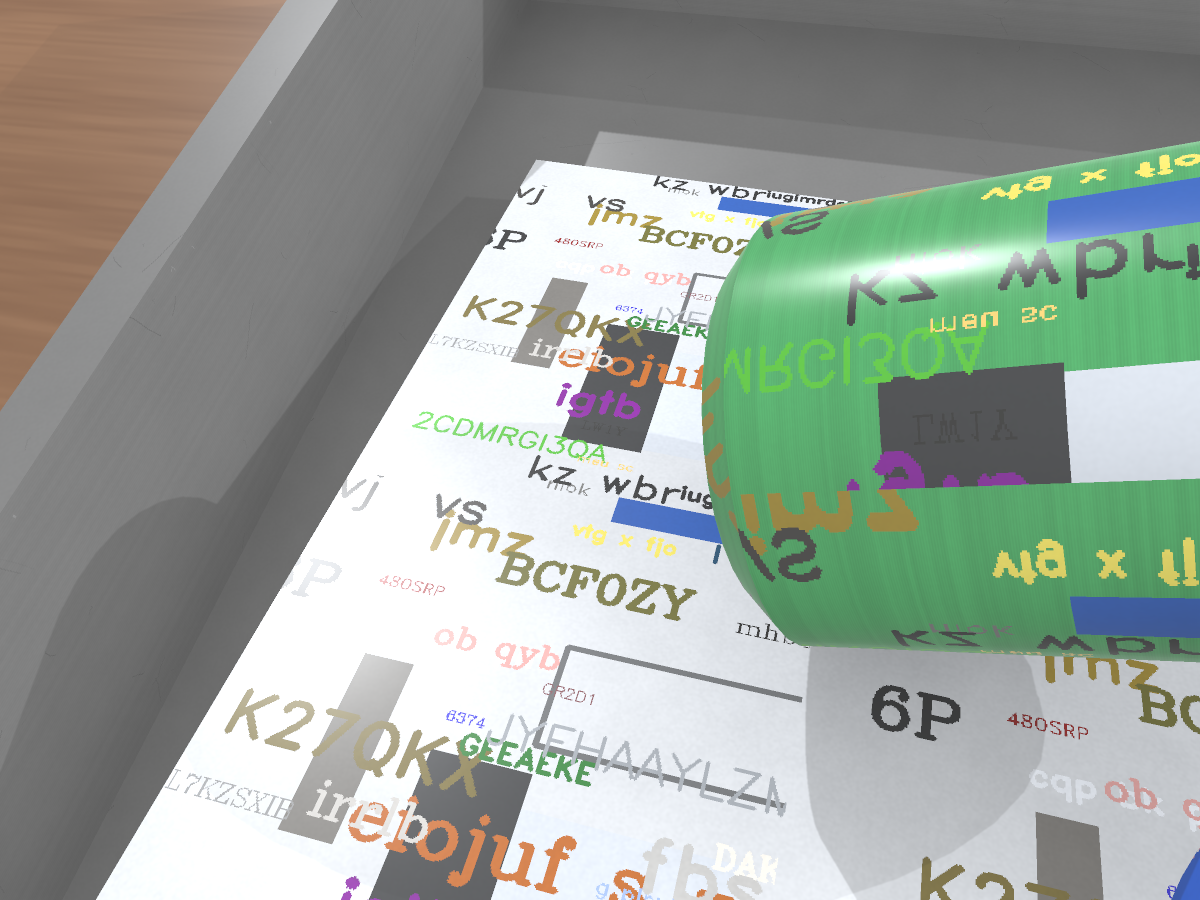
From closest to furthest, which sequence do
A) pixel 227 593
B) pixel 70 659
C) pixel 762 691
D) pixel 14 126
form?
pixel 762 691 < pixel 70 659 < pixel 227 593 < pixel 14 126

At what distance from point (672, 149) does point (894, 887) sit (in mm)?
223

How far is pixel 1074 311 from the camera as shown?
0.401ft

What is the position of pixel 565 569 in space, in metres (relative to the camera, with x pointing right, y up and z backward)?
(-0.007, -0.023, -0.196)

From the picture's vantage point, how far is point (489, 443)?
8.64 inches

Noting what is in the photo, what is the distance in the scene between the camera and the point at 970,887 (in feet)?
0.50

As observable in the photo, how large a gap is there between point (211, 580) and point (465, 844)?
11.6 cm

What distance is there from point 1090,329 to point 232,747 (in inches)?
5.68

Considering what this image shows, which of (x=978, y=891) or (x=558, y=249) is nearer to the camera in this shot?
(x=978, y=891)

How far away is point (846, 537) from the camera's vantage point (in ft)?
0.45

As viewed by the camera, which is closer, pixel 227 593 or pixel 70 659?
pixel 70 659

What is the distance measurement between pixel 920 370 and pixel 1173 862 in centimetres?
9.0

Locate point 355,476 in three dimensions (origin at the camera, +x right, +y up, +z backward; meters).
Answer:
(-0.051, -0.006, -0.213)

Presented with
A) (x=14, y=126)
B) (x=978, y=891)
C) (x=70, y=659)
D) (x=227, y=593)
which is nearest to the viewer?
(x=978, y=891)

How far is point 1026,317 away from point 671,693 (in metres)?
0.09

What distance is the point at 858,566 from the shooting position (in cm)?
14.0

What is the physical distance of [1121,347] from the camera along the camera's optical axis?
0.12 m

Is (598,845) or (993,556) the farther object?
(598,845)

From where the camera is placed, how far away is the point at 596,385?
0.23 metres

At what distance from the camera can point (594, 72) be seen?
334 millimetres

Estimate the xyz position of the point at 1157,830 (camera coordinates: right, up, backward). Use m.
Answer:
(0.087, -0.059, -0.159)

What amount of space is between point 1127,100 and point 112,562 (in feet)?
0.97

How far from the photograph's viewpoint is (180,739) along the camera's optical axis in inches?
9.09
